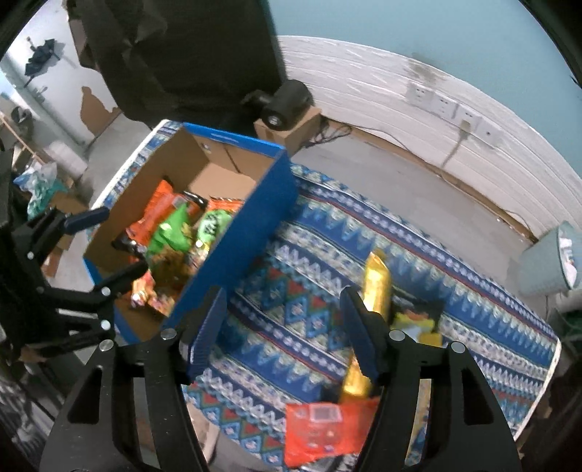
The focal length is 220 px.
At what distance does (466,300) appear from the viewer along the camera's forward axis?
23.0cm

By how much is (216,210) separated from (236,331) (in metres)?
0.172

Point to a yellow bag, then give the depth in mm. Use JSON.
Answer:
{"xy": [418, 323], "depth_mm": 225}

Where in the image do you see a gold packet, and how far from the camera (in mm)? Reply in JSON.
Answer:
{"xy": [377, 287], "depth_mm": 241}

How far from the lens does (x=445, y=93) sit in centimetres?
43.5

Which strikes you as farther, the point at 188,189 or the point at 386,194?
the point at 386,194

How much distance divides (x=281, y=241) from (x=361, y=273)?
12.3 cm

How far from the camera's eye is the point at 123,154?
4.139ft

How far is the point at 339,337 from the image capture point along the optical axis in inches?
10.46

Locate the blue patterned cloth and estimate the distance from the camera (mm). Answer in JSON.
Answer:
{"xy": [455, 291], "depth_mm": 240}

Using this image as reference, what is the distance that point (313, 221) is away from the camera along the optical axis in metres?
0.315

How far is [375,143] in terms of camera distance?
81.0cm

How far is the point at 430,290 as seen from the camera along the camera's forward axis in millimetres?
257

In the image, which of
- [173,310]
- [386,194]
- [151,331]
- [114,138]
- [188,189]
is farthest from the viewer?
[114,138]

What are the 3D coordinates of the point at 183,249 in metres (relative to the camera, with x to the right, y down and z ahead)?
(-0.137, 0.020, 0.292)

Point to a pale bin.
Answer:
(549, 261)

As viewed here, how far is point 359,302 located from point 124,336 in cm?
26.0

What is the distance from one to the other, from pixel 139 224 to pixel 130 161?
1.139 ft

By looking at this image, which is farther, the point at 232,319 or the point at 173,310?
the point at 232,319

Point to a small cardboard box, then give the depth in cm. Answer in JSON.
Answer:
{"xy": [293, 134], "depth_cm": 79.5}

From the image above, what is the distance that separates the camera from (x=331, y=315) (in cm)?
27.6

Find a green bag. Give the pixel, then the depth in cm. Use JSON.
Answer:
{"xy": [171, 232], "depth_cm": 29.3}

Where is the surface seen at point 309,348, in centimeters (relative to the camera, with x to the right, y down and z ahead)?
(3.7, 15.0, 26.5)
